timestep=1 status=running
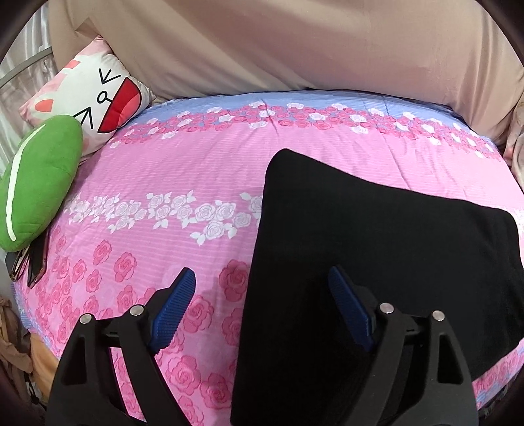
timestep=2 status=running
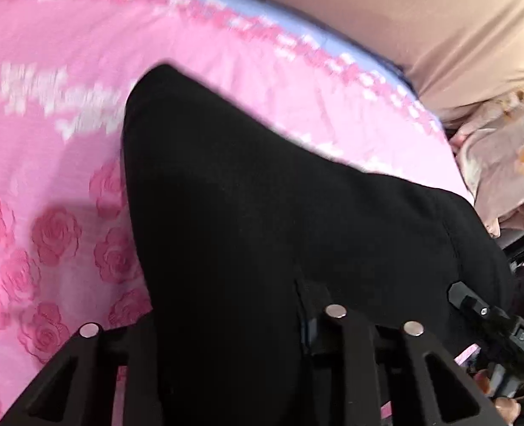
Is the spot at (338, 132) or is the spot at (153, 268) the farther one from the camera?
The spot at (338, 132)

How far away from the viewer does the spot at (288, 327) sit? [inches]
3.2 inches

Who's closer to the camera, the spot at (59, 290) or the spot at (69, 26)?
The spot at (59, 290)

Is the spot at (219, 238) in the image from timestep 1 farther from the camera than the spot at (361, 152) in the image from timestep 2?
No

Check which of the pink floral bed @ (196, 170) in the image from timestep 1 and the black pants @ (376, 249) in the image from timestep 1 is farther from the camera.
The pink floral bed

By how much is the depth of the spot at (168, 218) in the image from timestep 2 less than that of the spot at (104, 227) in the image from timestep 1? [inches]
5.4 inches

